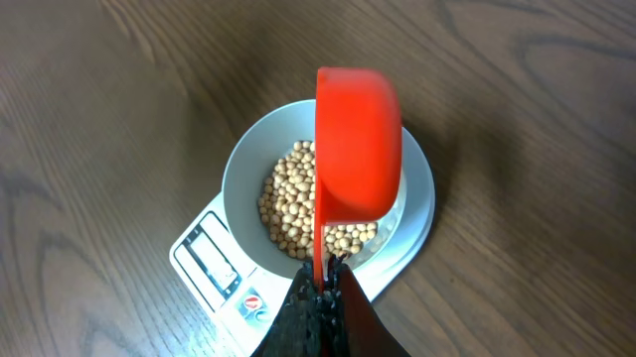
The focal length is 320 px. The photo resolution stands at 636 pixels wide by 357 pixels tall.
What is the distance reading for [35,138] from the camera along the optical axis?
1.263ft

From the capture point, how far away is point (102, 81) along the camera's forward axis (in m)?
0.387

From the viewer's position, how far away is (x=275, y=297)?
0.829ft

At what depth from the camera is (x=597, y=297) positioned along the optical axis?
0.226 m

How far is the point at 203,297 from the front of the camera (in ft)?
0.890

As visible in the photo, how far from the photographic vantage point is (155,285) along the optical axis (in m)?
0.300

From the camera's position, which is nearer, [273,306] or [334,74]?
[334,74]

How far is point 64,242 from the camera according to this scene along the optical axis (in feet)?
1.100

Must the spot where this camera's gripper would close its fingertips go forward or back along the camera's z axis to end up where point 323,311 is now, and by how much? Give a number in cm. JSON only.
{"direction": "back", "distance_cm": 2.2}

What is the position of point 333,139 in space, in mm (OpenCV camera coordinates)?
(5, -11, 95)

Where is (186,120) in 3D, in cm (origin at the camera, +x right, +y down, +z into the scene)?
(-13.7, -6.0, 34.4)

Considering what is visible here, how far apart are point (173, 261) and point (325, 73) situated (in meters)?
0.247

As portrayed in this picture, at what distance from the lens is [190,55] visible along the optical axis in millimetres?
369

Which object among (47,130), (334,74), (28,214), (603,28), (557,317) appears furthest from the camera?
(47,130)

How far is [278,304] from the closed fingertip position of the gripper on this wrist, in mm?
172

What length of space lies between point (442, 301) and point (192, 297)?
21.3 centimetres

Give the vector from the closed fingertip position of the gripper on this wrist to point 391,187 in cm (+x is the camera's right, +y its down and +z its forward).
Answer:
(2.3, -3.1, 0.4)

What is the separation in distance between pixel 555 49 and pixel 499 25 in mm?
52

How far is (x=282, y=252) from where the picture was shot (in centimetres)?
23.3

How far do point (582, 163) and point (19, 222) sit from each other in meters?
0.553

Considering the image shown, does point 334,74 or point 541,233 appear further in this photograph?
point 541,233

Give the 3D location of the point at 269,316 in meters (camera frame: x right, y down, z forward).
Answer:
(-0.035, 0.110, 0.251)

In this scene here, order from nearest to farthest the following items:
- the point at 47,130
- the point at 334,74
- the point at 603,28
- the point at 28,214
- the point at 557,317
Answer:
1. the point at 334,74
2. the point at 557,317
3. the point at 603,28
4. the point at 28,214
5. the point at 47,130

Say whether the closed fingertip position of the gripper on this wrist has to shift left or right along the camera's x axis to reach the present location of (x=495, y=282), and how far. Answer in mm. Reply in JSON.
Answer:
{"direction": "right", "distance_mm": 137}

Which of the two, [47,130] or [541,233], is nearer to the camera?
[541,233]

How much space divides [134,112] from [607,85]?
1.498 ft

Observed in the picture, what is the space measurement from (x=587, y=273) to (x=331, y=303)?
25.2 centimetres
